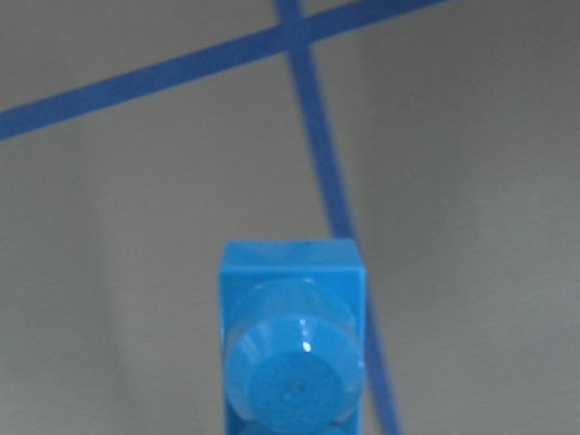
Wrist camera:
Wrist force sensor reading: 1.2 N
Q: How far is the point at (299, 26) from where the picture was taken?
A: 0.226 m.
Q: How far does pixel (106, 322) lie from the point of view of this shot?
A: 0.244 m.
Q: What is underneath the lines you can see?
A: The lines are on a plain grey surface.
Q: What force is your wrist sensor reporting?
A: 1.2 N
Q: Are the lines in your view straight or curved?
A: Straight
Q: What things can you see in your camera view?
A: I can see a bright blue object with a square block and a rounded front, and dark blue lines on a grey surface.
Q: For this photo, is pixel (327, 410) or pixel (442, 385) closer to the camera?
A: Pixel (327, 410).
